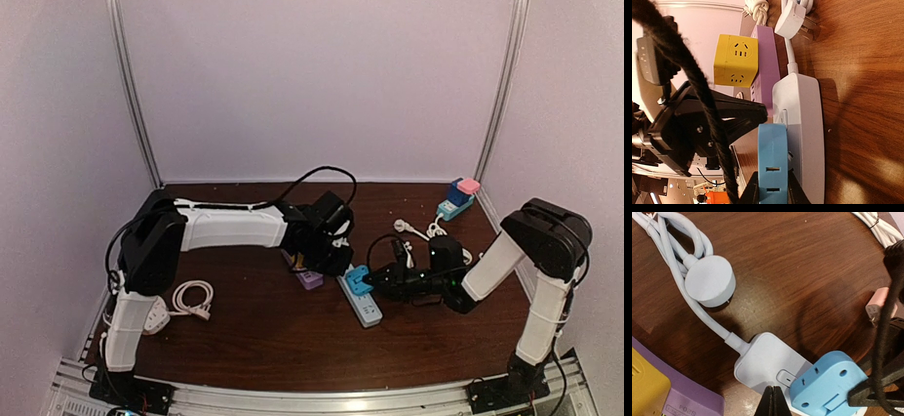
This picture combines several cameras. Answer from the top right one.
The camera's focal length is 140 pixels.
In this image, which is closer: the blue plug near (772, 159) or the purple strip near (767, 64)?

The blue plug is nearer the lens.

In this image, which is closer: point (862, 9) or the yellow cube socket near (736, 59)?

Point (862, 9) is nearer the lens.

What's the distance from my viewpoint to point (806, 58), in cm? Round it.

Close to 14 centimeters.

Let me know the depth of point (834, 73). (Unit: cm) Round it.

Around 11 centimeters.

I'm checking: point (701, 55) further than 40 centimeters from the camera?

Yes.

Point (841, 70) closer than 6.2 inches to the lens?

Yes.

